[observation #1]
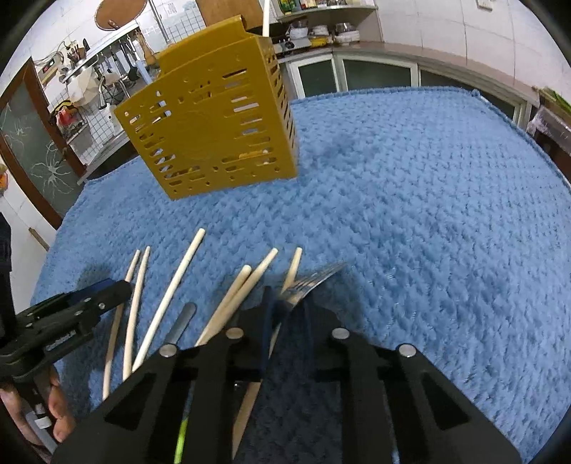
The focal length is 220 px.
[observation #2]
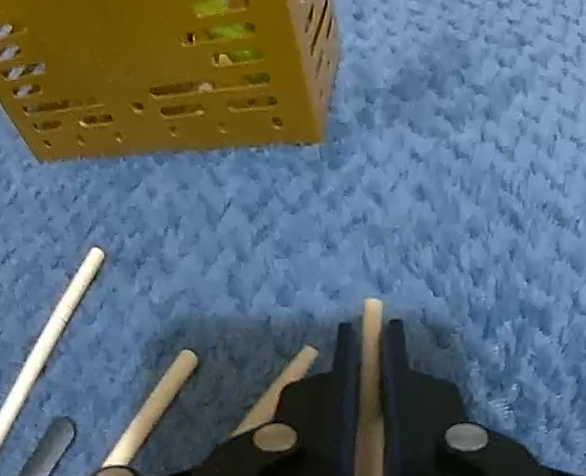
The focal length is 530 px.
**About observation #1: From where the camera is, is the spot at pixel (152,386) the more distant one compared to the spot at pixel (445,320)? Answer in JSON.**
{"answer": false}

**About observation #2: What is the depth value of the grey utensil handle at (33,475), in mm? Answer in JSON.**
{"answer_mm": 143}

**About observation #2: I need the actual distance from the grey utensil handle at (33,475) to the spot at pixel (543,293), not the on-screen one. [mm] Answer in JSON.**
{"answer_mm": 170}

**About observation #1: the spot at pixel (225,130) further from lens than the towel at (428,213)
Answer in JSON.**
{"answer": true}

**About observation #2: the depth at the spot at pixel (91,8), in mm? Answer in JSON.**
{"answer_mm": 167}

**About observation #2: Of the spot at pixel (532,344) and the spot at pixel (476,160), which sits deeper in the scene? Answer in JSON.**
{"answer": "spot at pixel (476,160)"}

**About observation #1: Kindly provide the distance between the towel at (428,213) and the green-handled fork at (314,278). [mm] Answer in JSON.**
{"answer_mm": 99}

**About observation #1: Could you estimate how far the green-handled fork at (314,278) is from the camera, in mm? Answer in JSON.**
{"answer_mm": 123}

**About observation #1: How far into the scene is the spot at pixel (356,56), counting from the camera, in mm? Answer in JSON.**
{"answer_mm": 812}

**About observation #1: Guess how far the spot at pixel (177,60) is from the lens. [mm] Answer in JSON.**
{"answer_mm": 159}

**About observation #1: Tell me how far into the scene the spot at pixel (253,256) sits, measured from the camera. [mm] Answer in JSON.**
{"answer_mm": 153}

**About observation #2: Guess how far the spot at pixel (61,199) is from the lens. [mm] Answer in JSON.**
{"answer_mm": 219}

